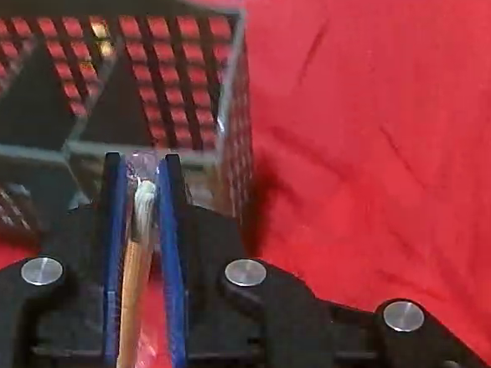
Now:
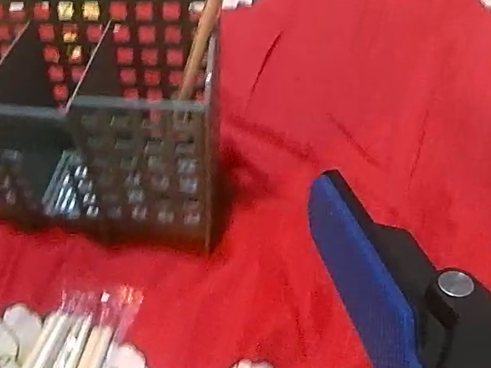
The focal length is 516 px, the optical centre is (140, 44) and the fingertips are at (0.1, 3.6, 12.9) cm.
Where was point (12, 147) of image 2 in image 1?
[19, 182]
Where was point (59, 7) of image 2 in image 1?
[65, 24]
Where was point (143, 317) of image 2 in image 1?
[158, 360]
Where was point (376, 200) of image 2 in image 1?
[422, 236]
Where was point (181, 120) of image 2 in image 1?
[188, 169]
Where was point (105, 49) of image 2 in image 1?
[120, 70]
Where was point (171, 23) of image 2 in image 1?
[189, 40]
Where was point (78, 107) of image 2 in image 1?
[78, 154]
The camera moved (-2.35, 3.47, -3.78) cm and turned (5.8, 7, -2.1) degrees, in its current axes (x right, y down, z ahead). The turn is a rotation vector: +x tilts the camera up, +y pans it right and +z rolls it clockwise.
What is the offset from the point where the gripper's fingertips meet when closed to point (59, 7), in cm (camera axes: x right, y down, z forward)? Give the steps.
Same point in image 1: (65, 24)
Lens distortion: small
Without the rotation = (65, 24) rotated by (-5.8, -7, 2.1) degrees = (-1, 73)
Parallax in y = 73 - 7 = 66 px
Pixels from centre = 73 - 44 = 29 px
Depth = (focal length × move down - pixels from centre × move ahead) / parallax = (516 × 3.47 - 29 × (-3.78)) / 66 = (1790.52 - (-109.62)) / 66 = 1900.14 / 66 = 28.8 cm
Right of the camera = (x - centre x) × depth / focal length = (59 - 140) × 28.8 / 516 = -4.5 cm
Down from the camera = (y - centre y) × depth / focal length = (7 - 44) × 28.8 / 516 = -2.1 cm
From the fingertips = (right, down, depth) - fingertips = (-4.5, -2.1, 28.8) - (0.1, 3.6, 12.9) = (-4.6, -5.7, 15.9) cm
If I closed now, would that point be between the fingertips? no
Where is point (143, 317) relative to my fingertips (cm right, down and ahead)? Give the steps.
Same point in image 1: (158, 360)
Lens distortion: too large to triangulate
Depth ≈ 23.8 cm
Right of the camera ≈ 0.1 cm
Down from the camera ≈ 14.0 cm
From the fingertips = (right, down, depth) - fingertips = (0.1, 14.0, 23.8) - (0.1, 3.6, 12.9) = (0.0, 10.4, 10.9) cm
If I closed now, would that point be between the fingertips? no
